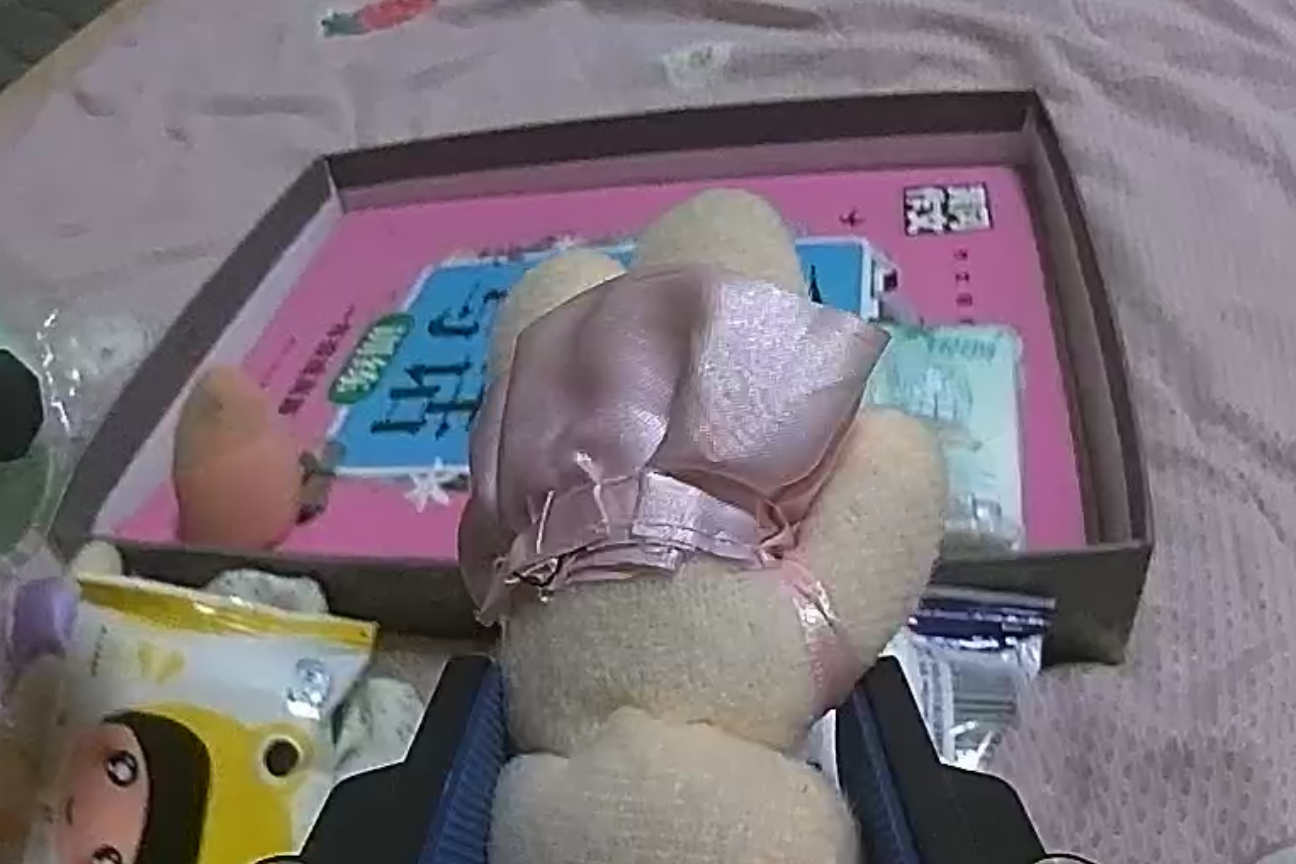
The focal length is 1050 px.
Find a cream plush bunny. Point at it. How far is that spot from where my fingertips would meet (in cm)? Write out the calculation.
Where the fingertips would meet: at (690, 702), depth ≈ 12.9 cm
Cream plush bunny: at (685, 594), depth ≈ 10.7 cm
Ahead = object depth - fingertip depth = 10.7 - 12.9 = -2.2 cm
Right of the fingertips ≈ -0.1 cm
Down from the fingertips ≈ -1.8 cm
Straight-line distance = √(ahead² + right² + down²) = √((-2.2)² + (-0.1)² + (-1.8)²) = 2.8 cm
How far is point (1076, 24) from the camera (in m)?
0.430
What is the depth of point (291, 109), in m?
0.512
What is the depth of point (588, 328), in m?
0.122
